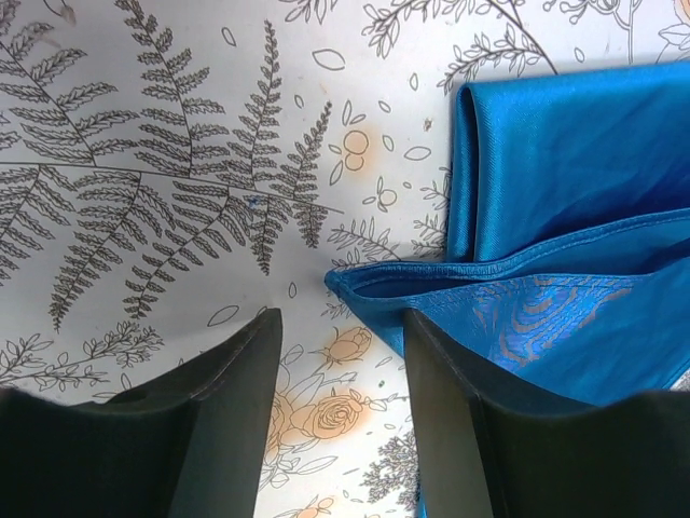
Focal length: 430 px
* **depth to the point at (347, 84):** 5.2 in
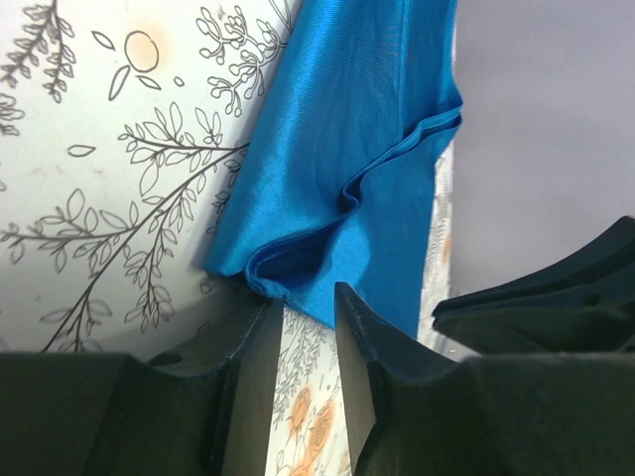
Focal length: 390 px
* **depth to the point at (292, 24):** 5.4 in
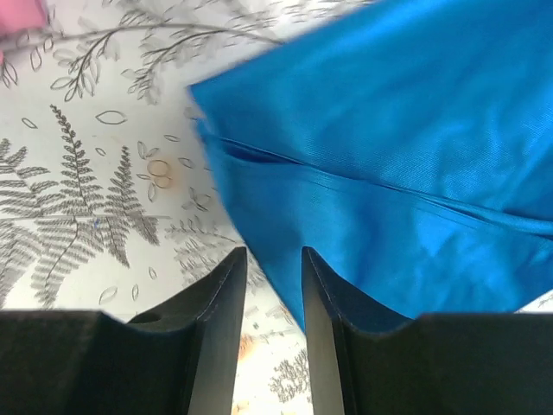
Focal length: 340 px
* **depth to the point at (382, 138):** 6.1 in
